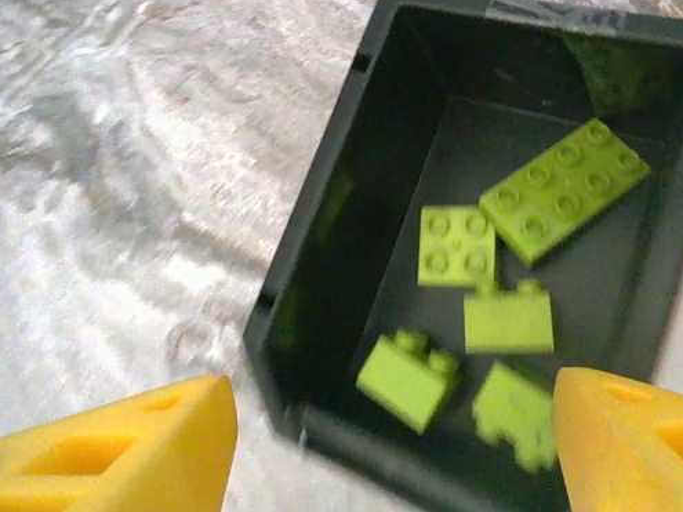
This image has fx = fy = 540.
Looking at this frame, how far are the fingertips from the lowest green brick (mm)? 113 mm.
